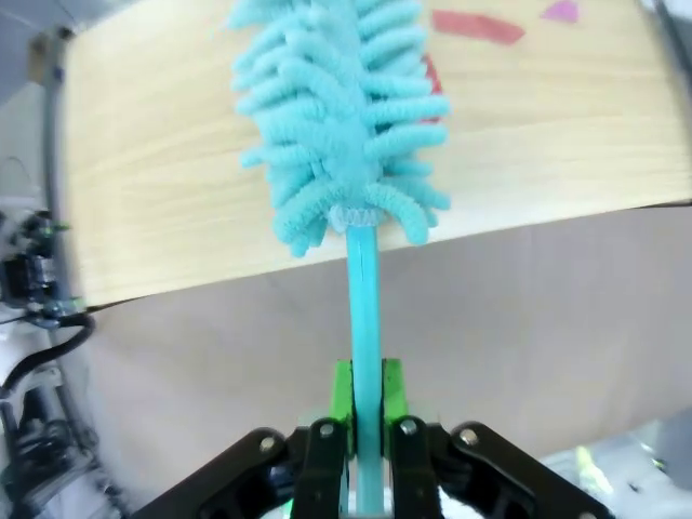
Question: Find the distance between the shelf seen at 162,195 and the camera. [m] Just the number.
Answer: 0.205

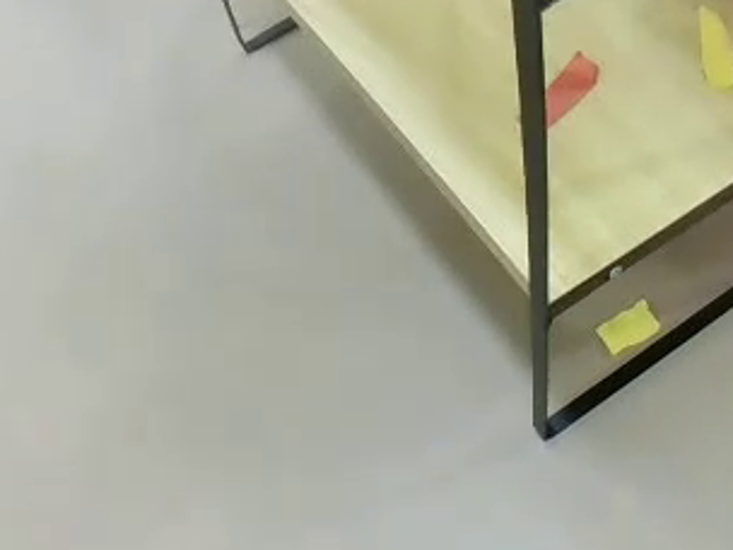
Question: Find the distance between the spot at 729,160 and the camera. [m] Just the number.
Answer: 0.373

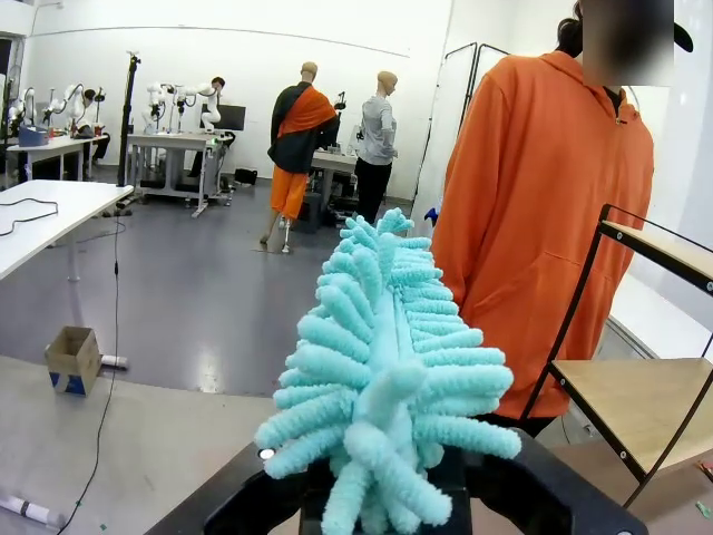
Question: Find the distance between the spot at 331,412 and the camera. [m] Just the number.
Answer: 0.083

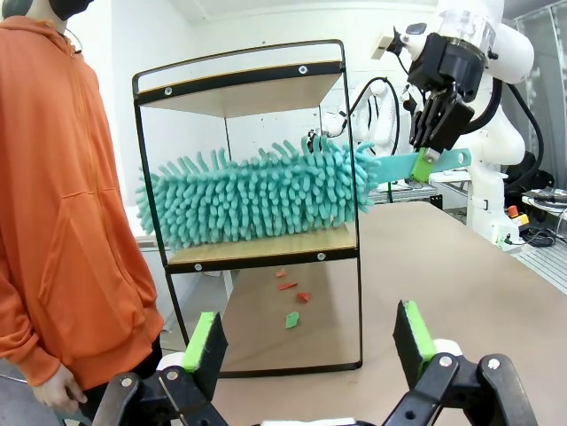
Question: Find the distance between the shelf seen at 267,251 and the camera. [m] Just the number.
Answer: 0.327

